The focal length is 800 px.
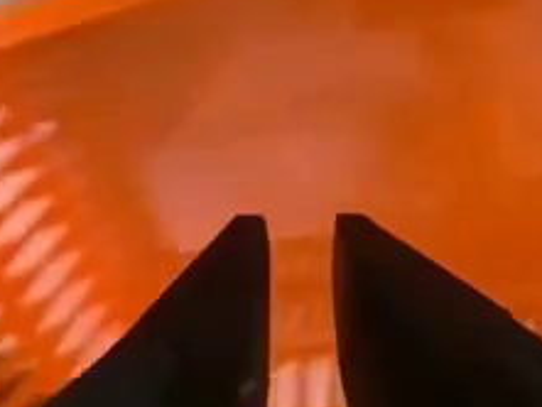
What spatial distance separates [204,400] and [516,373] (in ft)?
0.081

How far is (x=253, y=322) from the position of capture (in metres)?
0.074

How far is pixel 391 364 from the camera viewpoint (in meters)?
0.083

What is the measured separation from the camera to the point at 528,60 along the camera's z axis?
0.132 m

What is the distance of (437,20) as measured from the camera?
0.426ft

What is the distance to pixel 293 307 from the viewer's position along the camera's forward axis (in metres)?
0.168

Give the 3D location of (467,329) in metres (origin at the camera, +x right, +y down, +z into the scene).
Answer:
(0.017, 0.011, 0.072)

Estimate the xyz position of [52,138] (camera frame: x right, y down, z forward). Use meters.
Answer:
(-0.042, -0.013, 0.152)

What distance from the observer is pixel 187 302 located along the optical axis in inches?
2.98

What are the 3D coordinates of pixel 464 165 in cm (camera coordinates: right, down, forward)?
(3.5, -0.7, 14.5)

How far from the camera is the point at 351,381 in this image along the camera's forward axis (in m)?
0.099

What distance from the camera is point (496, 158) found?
143 millimetres

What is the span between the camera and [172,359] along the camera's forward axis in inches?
2.58
